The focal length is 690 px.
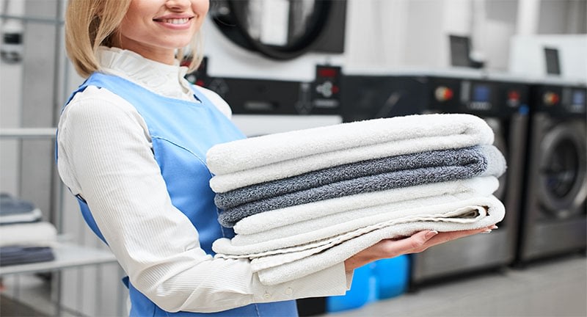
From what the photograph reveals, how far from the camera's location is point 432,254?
340 cm

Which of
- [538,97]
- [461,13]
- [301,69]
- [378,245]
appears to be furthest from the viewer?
[461,13]

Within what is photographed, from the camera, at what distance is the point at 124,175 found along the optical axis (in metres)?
0.91

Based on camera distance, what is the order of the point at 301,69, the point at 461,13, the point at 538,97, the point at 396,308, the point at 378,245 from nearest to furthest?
1. the point at 378,245
2. the point at 301,69
3. the point at 396,308
4. the point at 538,97
5. the point at 461,13

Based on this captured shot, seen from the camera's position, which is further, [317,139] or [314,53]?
[314,53]

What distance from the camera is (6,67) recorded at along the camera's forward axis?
8.76 feet

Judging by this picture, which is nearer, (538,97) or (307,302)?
(307,302)

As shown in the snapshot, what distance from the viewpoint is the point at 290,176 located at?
95 cm

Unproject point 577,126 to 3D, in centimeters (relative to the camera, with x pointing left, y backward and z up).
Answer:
(-172, -417, 19)

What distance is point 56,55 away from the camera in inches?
102

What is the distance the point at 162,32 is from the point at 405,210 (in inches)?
18.0

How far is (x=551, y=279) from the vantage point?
150 inches

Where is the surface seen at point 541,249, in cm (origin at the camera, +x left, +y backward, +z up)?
(-145, -402, -53)

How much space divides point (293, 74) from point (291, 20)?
203 millimetres

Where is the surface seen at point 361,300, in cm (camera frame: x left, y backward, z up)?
(-31, -309, -64)

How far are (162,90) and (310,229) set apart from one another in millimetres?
367

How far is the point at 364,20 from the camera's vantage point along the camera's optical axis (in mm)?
4188

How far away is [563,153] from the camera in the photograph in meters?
4.18

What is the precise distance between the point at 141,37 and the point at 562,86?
3.50 metres

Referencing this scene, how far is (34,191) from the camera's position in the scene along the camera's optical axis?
2.75 m

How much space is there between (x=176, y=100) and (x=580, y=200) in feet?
12.2

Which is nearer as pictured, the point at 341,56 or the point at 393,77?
the point at 341,56

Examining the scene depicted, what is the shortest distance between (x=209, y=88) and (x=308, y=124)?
47 cm
